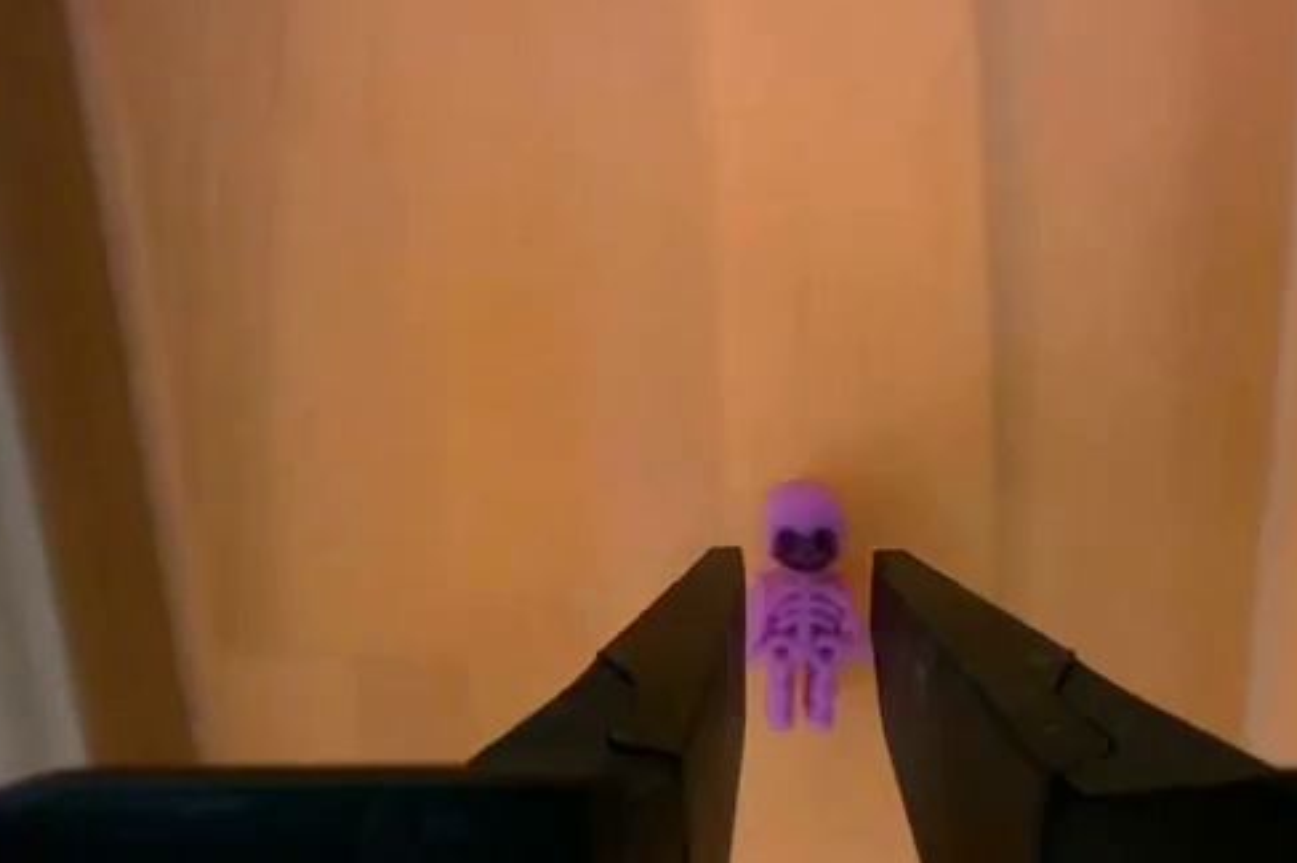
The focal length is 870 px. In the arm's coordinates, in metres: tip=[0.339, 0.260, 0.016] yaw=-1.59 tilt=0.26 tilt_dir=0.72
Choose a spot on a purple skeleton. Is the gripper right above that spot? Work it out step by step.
Purple skeleton: at (805, 624)
Going straight down, the gripper lands at: (816, 570)
Gap right in the image ≈ -0.001 m
Gap up in the image ≈ -0.007 m
Image right, in the arm's axes = (cos(yaw), sin(yaw)) = (cos(-1.59), sin(-1.59)) = (-0.019, -1.000)
Image up, in the arm's axes = (-sin(yaw), cos(yaw)) = (1.000, -0.019)
Move = gap right × image right + gap up × image up = -0.001 × (-0.019, -1.000) + (-0.007) × (1.000, -0.019) = (-0.007, 0.001) m
Target = tip + move = (0.339, 0.260) + (-0.007, 0.001) = (0.332, 0.261) m
Length of the move = √((-0.007)² + 0.001²) = 0.007 m
Lined up (within 0.02 m)? 0.007 < 0.02, so yes
